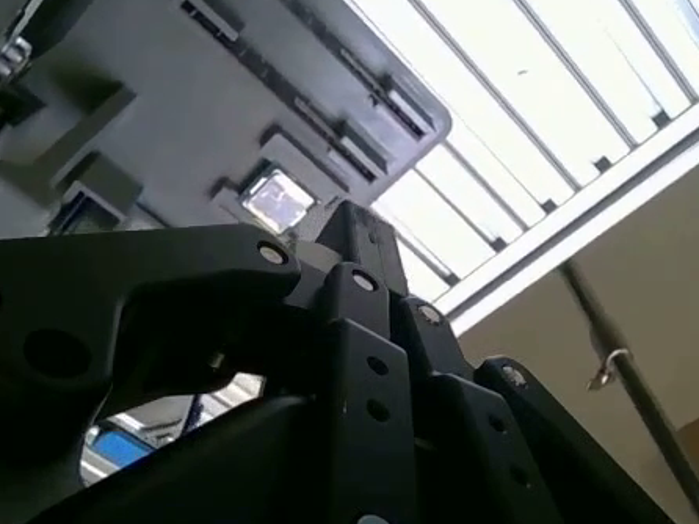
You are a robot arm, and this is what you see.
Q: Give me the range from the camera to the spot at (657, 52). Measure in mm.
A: approx. 342 millimeters
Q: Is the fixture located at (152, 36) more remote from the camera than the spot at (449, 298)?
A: no
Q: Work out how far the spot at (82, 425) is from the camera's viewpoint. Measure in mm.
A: approx. 71 millimeters
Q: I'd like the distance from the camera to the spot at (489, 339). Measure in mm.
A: approx. 1468 millimeters
